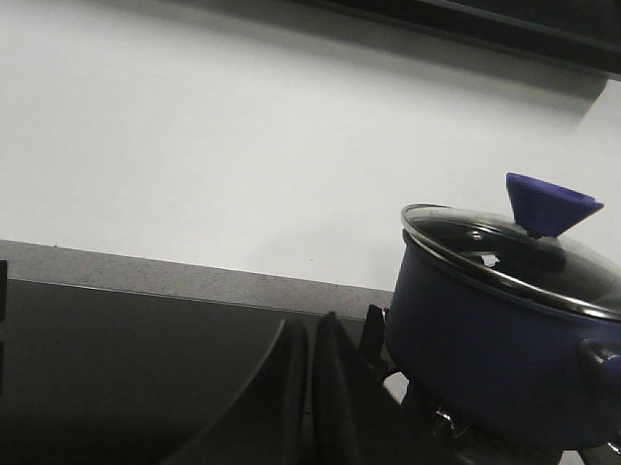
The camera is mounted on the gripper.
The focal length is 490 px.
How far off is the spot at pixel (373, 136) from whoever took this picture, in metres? Around 0.547 metres
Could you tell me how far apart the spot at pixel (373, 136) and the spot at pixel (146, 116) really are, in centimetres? Around 24.6 centimetres
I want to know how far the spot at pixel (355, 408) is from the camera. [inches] Around 3.0 inches
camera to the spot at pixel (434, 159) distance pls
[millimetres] Around 566 millimetres
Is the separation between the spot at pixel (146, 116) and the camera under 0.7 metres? Yes
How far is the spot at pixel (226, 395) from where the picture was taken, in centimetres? Around 36.3 centimetres
